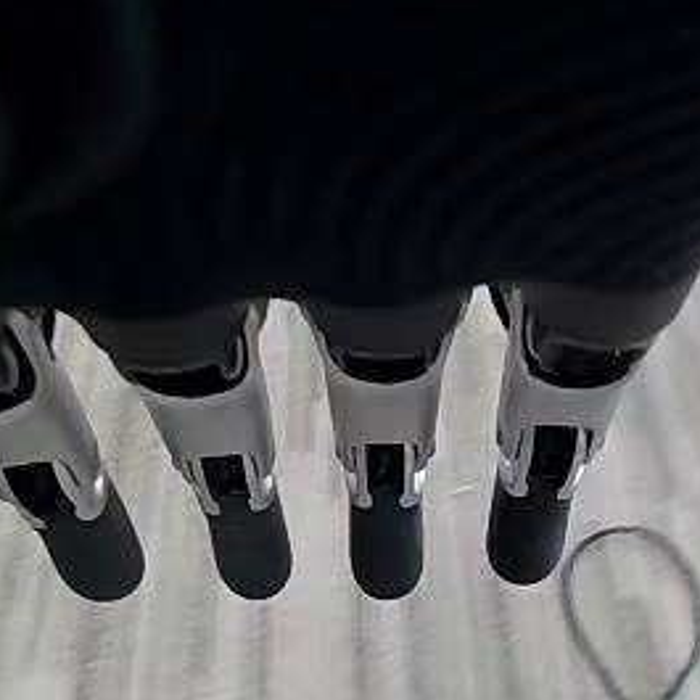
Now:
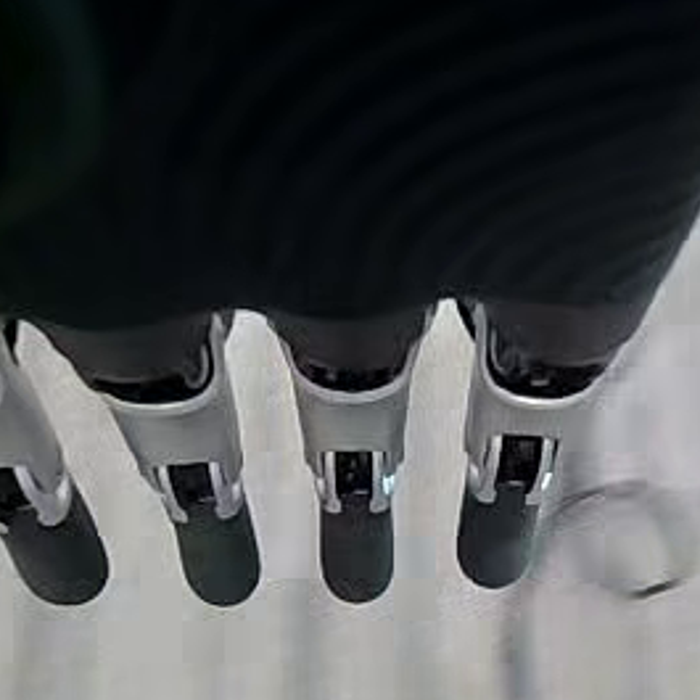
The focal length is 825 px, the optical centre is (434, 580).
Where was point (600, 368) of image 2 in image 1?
on the gripper
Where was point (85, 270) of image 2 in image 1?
on the gripper
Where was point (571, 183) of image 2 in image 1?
on the gripper
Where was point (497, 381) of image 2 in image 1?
on the gripper
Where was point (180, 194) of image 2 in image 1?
on the gripper
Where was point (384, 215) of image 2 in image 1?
on the gripper
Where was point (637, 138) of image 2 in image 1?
on the gripper
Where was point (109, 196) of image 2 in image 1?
on the gripper
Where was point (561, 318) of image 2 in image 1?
on the gripper
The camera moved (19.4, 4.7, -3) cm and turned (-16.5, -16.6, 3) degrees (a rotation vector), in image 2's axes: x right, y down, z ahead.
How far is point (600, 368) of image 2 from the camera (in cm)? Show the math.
Same point in image 1: it moves with the camera, so can't triangulate
Depth by eye: about 10.1 cm
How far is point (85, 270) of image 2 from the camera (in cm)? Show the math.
Same point in image 1: it moves with the camera, so can't triangulate
Depth by eye: about 6.9 cm
